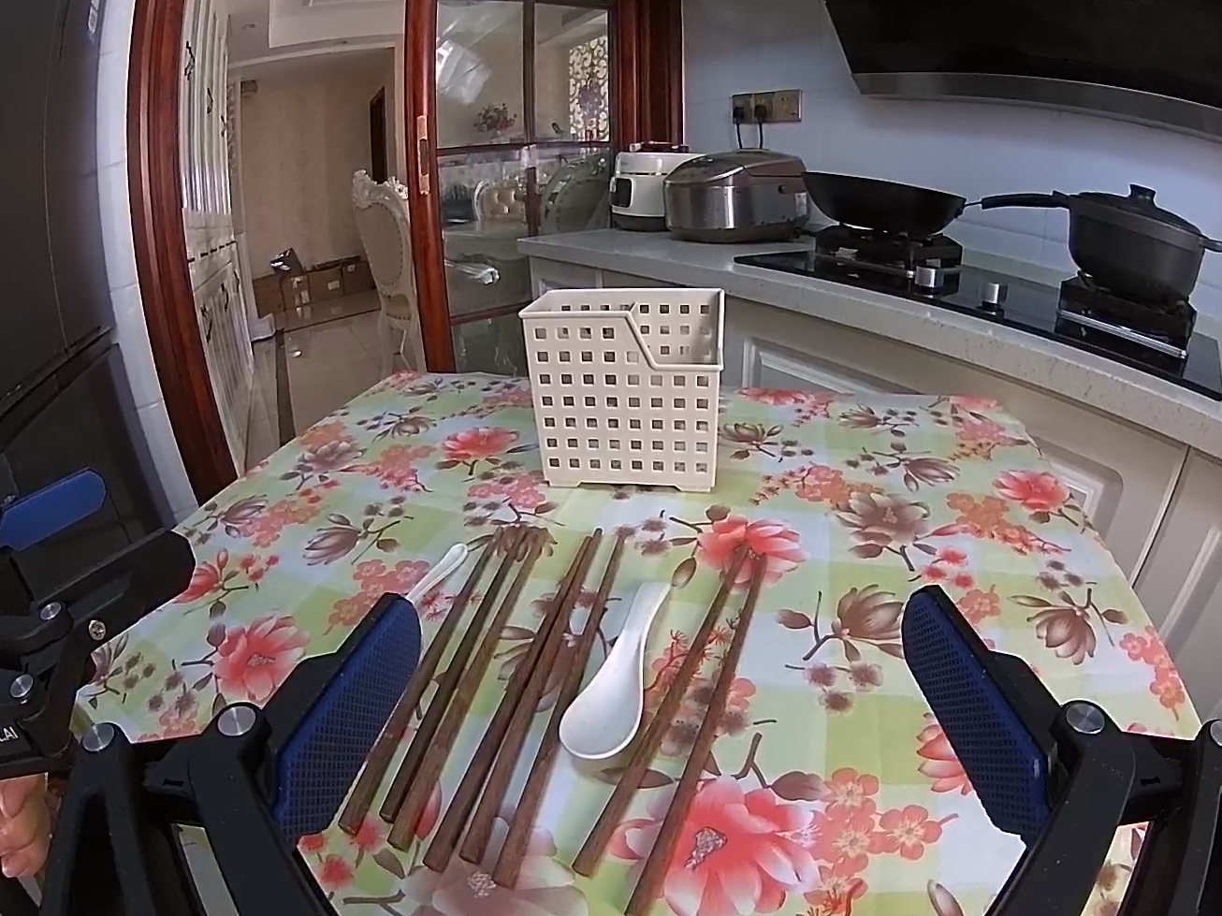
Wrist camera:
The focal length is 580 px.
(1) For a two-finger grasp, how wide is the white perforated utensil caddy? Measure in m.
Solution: roughly 0.142 metres
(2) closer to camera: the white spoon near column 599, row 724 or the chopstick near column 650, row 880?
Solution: the chopstick
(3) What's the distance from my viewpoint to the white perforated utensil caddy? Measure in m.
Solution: Roughly 0.422 metres.
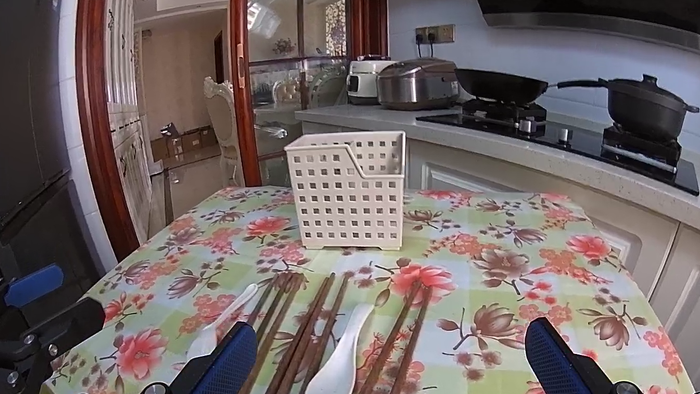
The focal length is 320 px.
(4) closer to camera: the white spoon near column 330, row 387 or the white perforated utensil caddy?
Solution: the white spoon
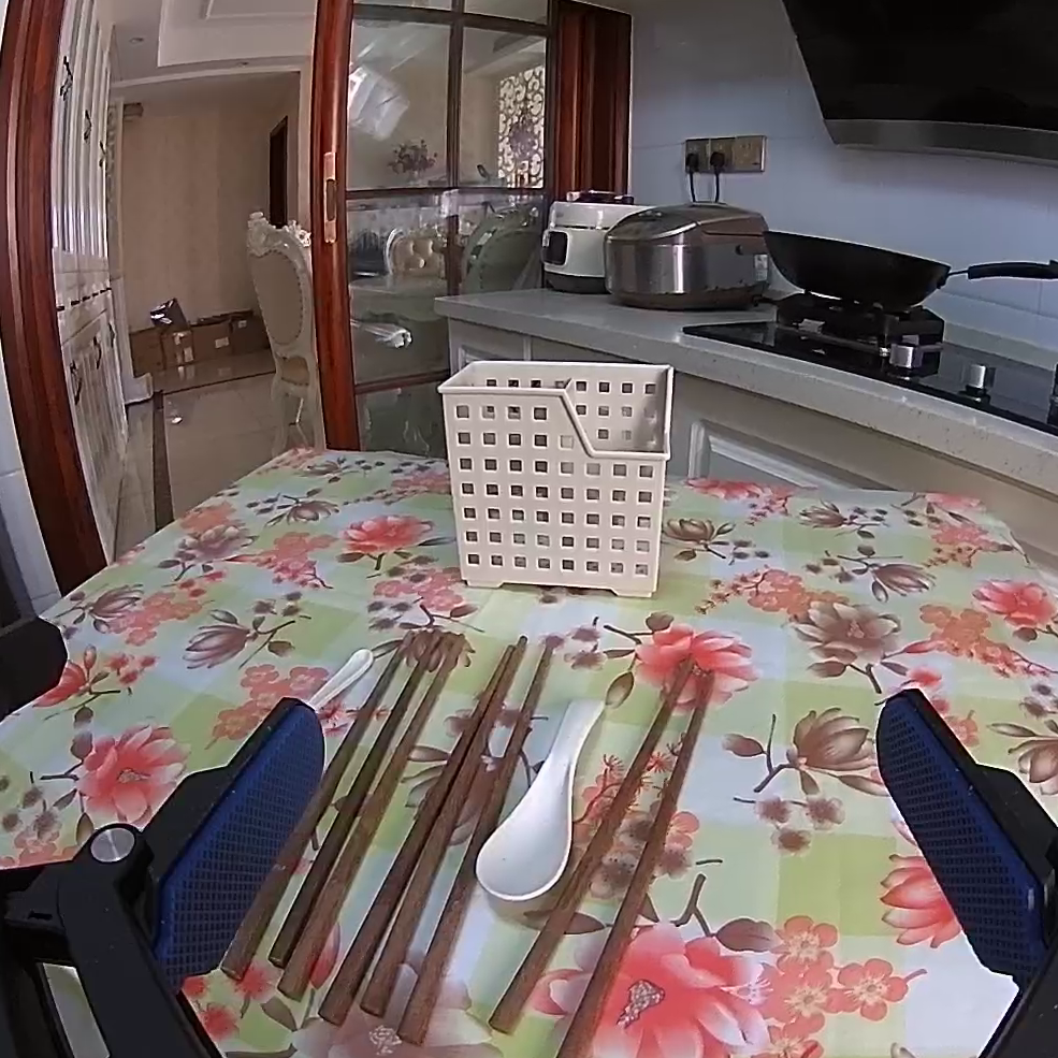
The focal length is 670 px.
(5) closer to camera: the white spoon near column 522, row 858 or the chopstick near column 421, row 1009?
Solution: the chopstick
